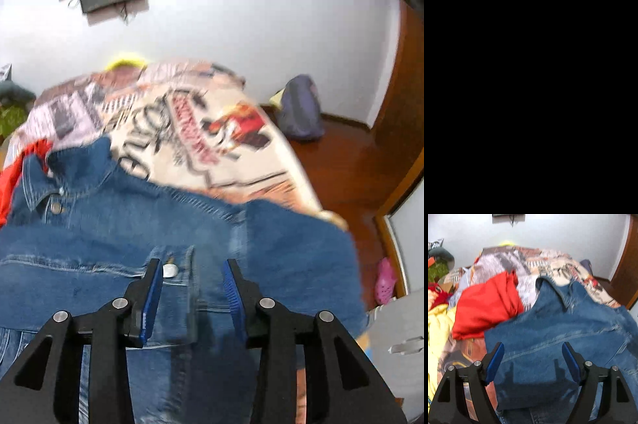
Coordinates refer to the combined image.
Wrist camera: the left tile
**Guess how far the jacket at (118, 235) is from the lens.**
0.24 m

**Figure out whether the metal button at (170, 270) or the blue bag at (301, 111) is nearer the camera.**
the metal button

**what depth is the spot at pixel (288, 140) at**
1.22 m

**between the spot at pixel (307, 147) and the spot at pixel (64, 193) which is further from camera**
the spot at pixel (307, 147)

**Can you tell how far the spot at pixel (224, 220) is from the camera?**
0.26 m

